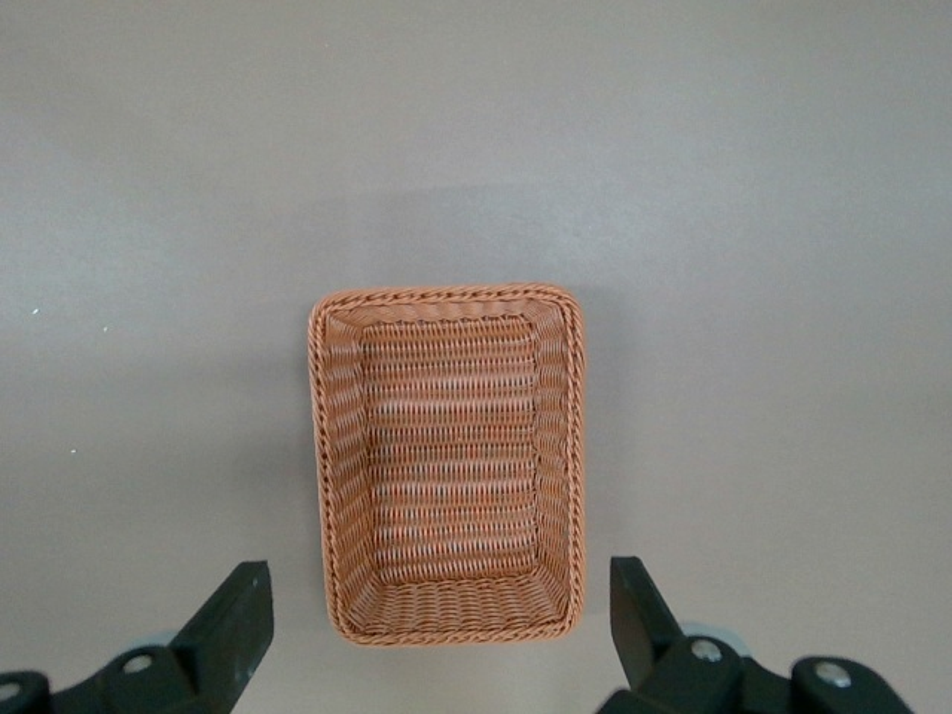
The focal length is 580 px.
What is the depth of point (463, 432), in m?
0.576
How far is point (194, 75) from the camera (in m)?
0.535
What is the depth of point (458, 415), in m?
0.573
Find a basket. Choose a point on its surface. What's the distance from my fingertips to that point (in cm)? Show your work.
Where the fingertips would meet: at (441, 568), depth ~ 16.4 cm
Basket: at (448, 387), depth ~ 56.9 cm
Forward = object depth - fingertip depth = 56.9 - 16.4 = 40.5 cm
Right of the fingertips ~ -2.0 cm
Down from the fingertips ~ -3.2 cm
Total distance = sqrt(forward**2 + right**2 + down**2) = sqrt(40.5**2 + (-2.0)**2 + (-3.2)**2) = 40.7 cm
